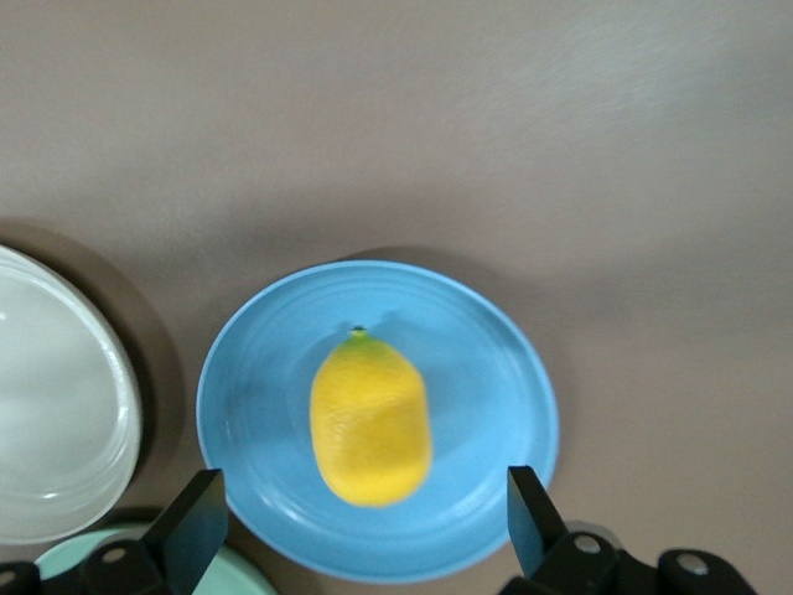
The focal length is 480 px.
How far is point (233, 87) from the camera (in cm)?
24.6
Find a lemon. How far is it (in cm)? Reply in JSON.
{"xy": [369, 422], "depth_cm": 21.8}
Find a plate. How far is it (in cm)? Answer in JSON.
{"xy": [496, 386], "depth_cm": 26.6}
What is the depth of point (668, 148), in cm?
23.4
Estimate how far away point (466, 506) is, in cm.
28.7
